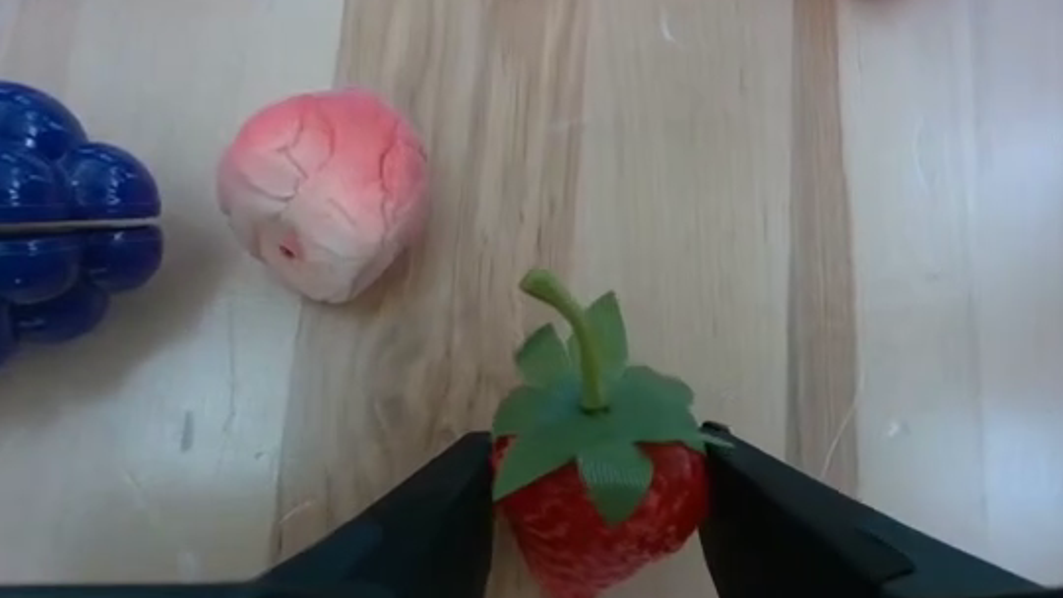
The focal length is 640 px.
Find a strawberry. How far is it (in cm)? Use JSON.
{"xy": [599, 477], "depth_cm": 8.4}
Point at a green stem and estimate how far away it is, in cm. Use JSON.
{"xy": [544, 288], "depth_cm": 8.9}
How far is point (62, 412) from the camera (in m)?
0.100
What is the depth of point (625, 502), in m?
0.084
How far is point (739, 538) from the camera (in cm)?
8.6
